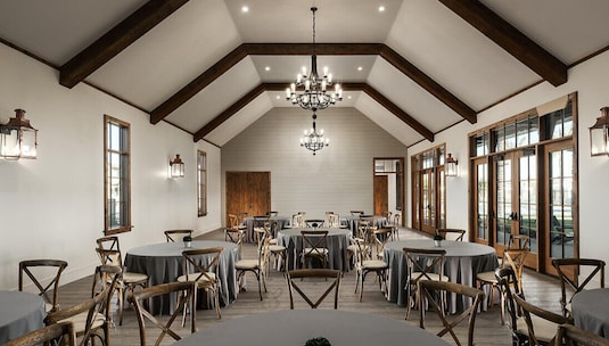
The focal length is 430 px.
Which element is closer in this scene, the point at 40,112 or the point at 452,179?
the point at 40,112

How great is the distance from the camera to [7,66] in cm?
542

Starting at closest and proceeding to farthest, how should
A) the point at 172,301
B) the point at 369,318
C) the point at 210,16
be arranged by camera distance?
the point at 369,318
the point at 172,301
the point at 210,16

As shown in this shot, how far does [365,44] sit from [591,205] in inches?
219

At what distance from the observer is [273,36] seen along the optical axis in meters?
8.95

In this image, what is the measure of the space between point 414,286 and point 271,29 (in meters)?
5.87

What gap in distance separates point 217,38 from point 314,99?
2.39 m

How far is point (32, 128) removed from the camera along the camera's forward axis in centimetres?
549

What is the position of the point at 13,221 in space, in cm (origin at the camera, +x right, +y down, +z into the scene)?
(-368, 61, 550)

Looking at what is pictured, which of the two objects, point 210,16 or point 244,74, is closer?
point 210,16

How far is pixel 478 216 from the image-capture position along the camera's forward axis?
31.9 ft

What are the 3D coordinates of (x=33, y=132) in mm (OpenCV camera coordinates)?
(-3584, -538, 5726)

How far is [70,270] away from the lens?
6663 millimetres

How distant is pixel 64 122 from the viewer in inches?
262

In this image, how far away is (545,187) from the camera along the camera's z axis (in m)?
6.79

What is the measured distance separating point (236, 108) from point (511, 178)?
8.10 meters

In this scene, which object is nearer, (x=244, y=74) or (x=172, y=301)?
(x=172, y=301)

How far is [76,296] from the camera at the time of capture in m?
5.75

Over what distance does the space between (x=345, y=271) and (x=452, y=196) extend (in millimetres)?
5104

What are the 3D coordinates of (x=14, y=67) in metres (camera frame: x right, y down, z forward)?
(-3.72, -1.35, 5.53)

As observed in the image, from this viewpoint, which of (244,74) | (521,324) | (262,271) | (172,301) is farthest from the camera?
(244,74)

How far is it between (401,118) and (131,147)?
7694mm

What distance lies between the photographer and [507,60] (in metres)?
6.87
